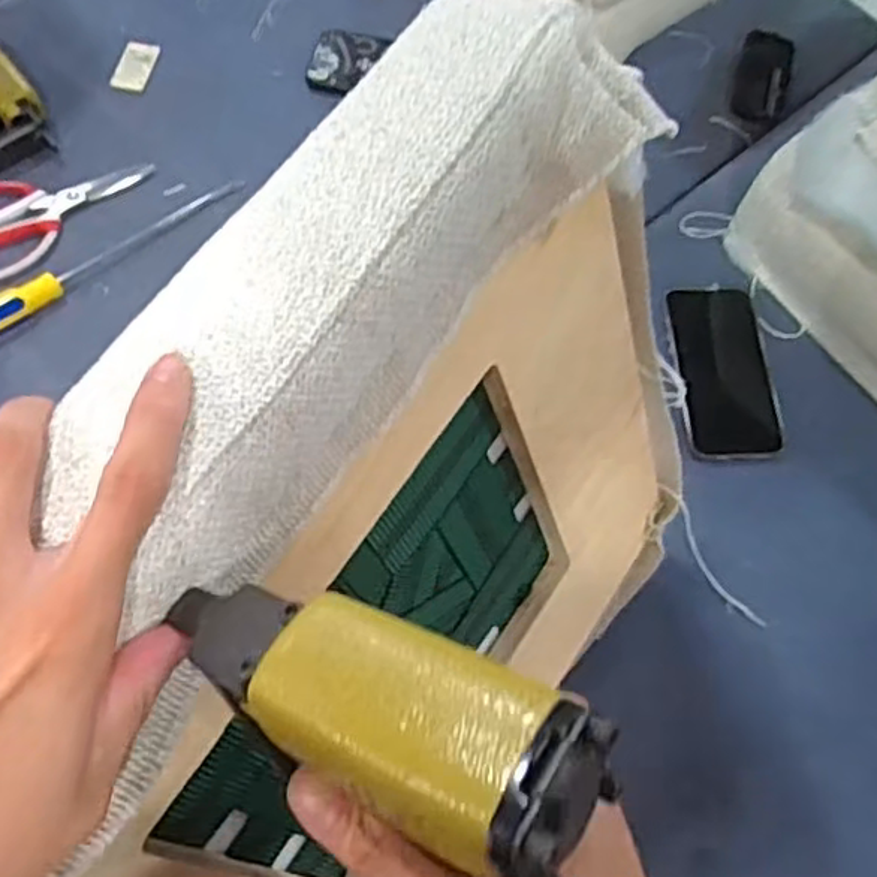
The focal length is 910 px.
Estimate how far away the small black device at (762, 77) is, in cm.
92.2
